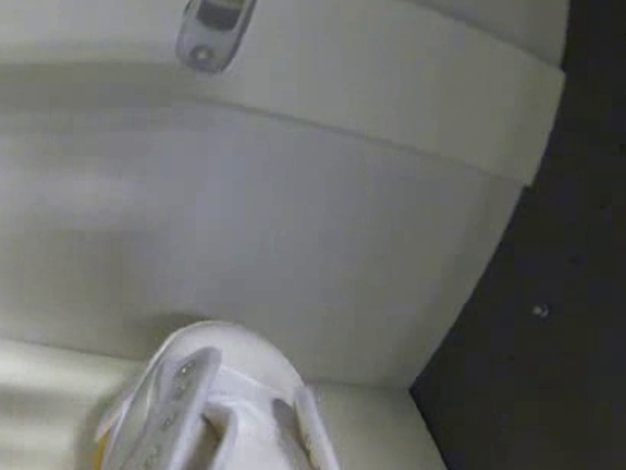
**Question:** Which is closer: the surface at (410, 374), the surface at (75, 441)?
**Answer:** The surface at (75, 441)

**Question:** Depth reading at the surface at (456, 412)?
**Answer:** 0.262 m

**Question:** Check if the surface at (444, 84) is closer to camera than the surface at (13, 412). Answer yes or no.
**Answer:** No

**Question:** distance from camera to the surface at (247, 57)?
**Answer:** 0.193 m

**Question:** distance from camera to the surface at (159, 271)?
**Answer:** 0.229 m

